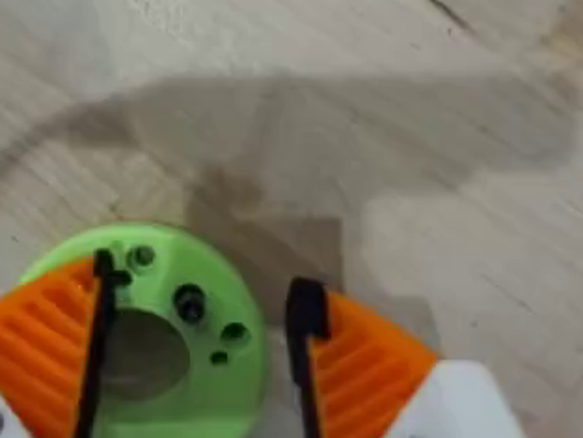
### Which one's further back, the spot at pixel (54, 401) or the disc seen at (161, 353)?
the disc seen at (161, 353)

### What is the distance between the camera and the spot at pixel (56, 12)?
21 cm

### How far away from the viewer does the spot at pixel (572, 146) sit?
24 cm

